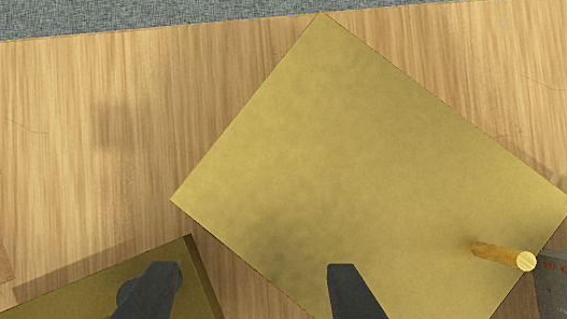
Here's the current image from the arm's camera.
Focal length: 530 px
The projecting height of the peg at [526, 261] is 4.1 cm.
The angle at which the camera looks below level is 86°.
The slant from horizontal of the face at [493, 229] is 0°.
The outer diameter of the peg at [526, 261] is 0.6 cm.
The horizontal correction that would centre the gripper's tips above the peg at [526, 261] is 8.5 cm.
